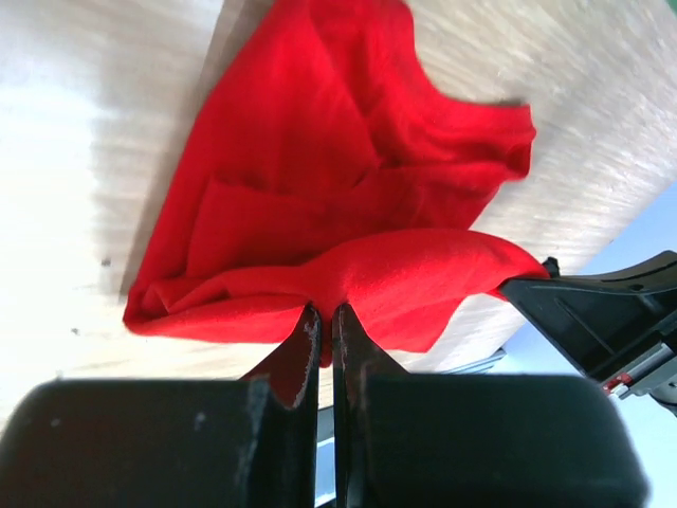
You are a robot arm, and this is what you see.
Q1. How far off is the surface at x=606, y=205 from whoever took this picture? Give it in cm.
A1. 51.5 centimetres.

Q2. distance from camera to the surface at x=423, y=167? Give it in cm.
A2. 26.1 centimetres.

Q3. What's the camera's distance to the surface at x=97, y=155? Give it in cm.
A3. 17.2 centimetres.

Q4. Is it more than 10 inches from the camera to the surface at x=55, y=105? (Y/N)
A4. N.

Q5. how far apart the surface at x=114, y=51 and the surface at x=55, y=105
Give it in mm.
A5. 30 millimetres.

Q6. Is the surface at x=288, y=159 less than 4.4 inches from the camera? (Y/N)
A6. N.

